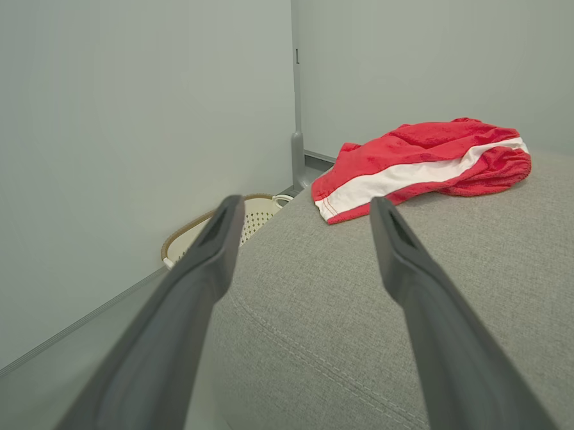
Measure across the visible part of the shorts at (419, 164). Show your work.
Real size: about 27.6 cm
Edges: (311, 185), (525, 144)
Size in pixels = sqrt((525 - 311)^2 + (185 - 144)^2) = 218 px
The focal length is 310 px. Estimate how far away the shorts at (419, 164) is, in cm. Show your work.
Depth = focal length * real size / size in pixels = 310 * 27.6 / 218 = 39.2 cm
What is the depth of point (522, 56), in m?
0.676
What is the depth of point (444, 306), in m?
0.066
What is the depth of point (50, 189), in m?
0.473
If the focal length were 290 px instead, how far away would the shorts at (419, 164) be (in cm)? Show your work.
Depth = focal length * real size / size in pixels = 290 * 27.6 / 218 = 36.7 cm
